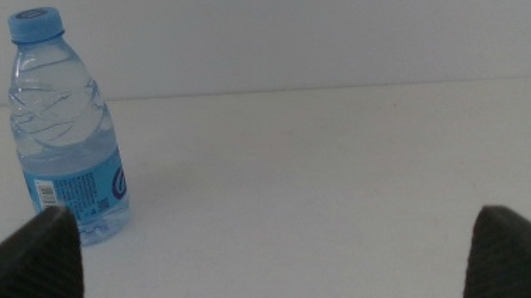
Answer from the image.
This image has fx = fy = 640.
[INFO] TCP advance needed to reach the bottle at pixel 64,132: 10.7 in
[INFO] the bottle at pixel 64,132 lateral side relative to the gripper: left
